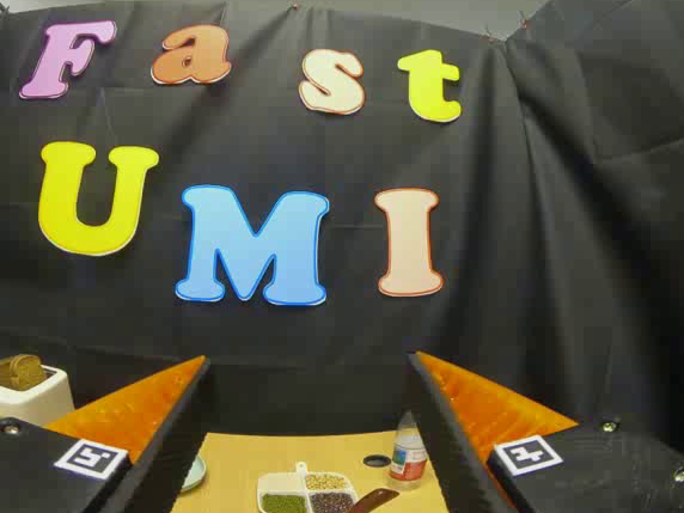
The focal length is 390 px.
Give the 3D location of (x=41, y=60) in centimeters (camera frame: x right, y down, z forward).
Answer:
(-86.6, -60.2, 71.4)

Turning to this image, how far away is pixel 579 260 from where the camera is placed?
2.559 feet

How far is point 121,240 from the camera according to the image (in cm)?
81.2

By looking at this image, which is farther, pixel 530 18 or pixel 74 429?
pixel 530 18

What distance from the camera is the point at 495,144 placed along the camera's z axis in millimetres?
1016

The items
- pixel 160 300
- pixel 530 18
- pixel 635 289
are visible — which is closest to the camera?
pixel 635 289

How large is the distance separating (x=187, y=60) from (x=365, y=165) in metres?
0.61

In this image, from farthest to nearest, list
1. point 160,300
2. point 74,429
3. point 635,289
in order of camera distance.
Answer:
point 160,300 > point 635,289 > point 74,429

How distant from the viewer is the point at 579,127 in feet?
2.67

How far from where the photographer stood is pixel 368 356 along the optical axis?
930mm

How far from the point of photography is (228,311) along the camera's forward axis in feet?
2.85

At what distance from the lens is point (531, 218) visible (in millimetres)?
937

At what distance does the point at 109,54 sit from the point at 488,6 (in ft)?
7.67

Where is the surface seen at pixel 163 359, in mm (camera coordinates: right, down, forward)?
(-413, 293, 823)

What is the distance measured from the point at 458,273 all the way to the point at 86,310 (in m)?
0.94

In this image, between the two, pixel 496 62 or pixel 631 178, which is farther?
pixel 496 62

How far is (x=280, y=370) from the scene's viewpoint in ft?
2.90

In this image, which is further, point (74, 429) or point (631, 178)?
point (631, 178)

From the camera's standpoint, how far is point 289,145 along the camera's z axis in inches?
36.92

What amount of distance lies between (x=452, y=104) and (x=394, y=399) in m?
0.97

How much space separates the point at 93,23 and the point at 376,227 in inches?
42.83

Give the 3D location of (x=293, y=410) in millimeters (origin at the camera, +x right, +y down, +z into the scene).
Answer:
(-109, 436, 879)

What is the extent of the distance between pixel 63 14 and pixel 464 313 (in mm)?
1564
